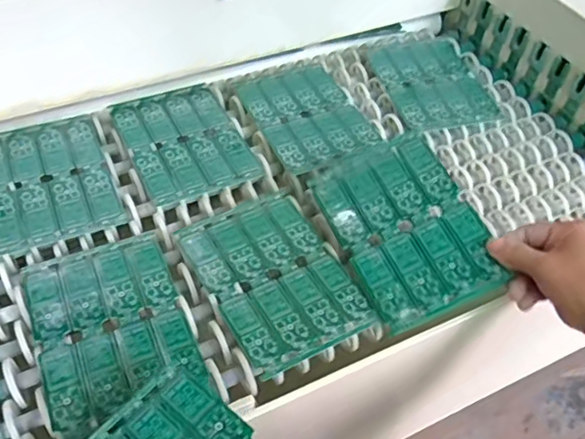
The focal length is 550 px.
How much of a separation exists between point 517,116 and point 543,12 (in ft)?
0.40

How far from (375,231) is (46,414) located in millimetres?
314

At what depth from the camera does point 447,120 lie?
0.67 meters

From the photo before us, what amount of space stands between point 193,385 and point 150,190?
0.25 metres

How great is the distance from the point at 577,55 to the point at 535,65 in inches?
2.49

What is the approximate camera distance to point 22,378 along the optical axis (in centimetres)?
43.9

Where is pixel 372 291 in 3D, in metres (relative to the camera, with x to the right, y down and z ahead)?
(0.071, 0.065, 0.483)

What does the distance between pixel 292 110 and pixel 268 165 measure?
0.09 m

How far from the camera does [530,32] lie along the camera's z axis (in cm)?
72.8

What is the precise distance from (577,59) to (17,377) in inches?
26.78

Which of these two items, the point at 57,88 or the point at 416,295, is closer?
the point at 416,295

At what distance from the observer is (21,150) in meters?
0.60

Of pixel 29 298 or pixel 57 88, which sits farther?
pixel 57 88

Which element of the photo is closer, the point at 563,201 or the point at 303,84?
the point at 563,201

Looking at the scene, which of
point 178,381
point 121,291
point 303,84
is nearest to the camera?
point 178,381

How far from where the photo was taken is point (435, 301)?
0.47 m

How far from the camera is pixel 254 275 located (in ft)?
1.62

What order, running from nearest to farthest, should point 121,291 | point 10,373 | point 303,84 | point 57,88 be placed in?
point 10,373
point 121,291
point 57,88
point 303,84

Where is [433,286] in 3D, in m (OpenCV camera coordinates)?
(0.123, 0.060, 0.476)

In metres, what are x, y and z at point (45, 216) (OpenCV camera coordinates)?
(-0.234, 0.000, 0.534)

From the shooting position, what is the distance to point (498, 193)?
1.972ft

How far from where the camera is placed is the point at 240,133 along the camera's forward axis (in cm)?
65.3

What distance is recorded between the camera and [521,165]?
25.00 inches
